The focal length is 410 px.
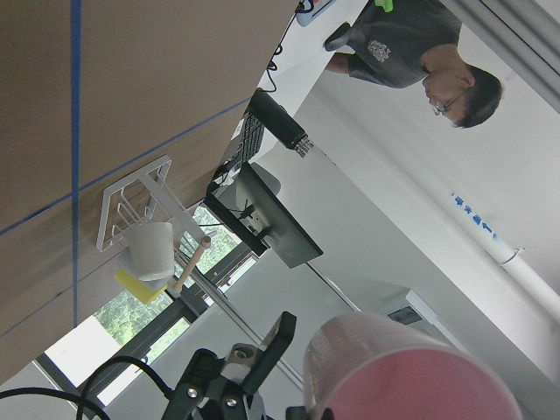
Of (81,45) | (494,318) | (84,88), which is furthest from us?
(494,318)

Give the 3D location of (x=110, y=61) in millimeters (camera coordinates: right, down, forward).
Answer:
(-177, -157, 424)

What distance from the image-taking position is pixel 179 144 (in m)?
0.73

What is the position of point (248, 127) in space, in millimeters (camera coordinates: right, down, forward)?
(-99, -267, 1280)

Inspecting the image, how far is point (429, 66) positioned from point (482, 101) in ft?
0.78

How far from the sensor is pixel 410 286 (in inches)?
103.34

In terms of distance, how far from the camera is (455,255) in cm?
248.7

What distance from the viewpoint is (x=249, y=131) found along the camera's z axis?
1316mm

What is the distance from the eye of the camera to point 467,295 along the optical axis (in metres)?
2.39

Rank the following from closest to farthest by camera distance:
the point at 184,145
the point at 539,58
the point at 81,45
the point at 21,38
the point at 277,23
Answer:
the point at 21,38, the point at 81,45, the point at 539,58, the point at 277,23, the point at 184,145

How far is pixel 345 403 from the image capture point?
220 mm

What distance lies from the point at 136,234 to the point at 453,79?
1328mm

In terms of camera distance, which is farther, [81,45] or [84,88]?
[84,88]

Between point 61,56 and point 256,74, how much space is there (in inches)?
16.99

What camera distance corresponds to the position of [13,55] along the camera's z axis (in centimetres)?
32.9

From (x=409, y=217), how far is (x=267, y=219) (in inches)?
59.96

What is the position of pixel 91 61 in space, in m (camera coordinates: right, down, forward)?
(-0.188, -0.150, 0.403)

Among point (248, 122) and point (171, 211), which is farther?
point (248, 122)

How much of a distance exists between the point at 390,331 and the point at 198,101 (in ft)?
1.83

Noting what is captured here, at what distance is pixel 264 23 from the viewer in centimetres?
62.1

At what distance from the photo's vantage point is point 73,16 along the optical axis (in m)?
0.34

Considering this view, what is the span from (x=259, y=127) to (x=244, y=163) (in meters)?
0.35

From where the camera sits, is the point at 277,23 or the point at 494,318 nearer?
the point at 277,23
